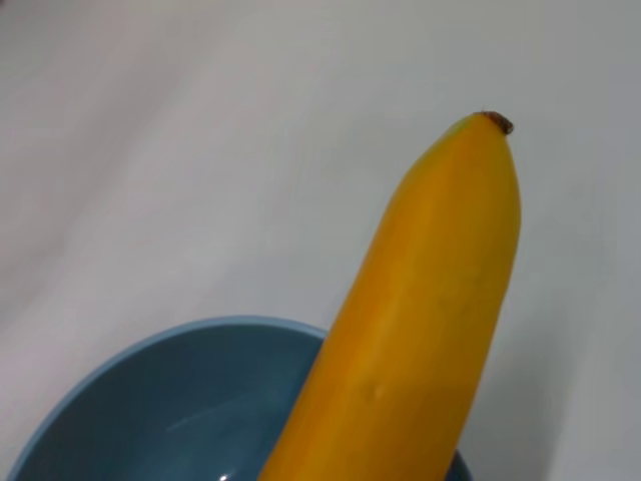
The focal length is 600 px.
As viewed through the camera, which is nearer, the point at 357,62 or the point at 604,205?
the point at 604,205

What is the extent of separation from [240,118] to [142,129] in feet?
0.221

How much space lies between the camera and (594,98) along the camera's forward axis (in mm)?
299

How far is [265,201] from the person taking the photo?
1.042 feet

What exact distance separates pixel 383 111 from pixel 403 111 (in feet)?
0.036

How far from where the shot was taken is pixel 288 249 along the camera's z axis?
0.971 ft

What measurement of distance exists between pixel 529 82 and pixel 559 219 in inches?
3.24

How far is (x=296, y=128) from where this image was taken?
339mm

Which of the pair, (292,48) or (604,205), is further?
(292,48)

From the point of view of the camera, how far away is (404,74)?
1.107 feet

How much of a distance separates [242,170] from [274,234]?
0.052 meters

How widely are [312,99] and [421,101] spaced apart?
0.063 metres

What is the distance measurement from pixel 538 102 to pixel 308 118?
12.1 cm

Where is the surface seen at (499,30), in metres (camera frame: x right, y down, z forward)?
(0.094, -0.116, 0.336)

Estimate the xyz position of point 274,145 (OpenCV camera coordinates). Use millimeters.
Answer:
(-29, -54, 338)

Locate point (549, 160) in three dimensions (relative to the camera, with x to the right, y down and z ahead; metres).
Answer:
(0.104, -0.038, 0.287)

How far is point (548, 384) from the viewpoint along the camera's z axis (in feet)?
0.788

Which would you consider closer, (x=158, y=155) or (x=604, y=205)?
(x=604, y=205)

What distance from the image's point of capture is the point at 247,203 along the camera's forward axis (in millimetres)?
321

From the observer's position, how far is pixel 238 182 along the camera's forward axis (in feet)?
1.087

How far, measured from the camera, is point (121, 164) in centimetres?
36.8
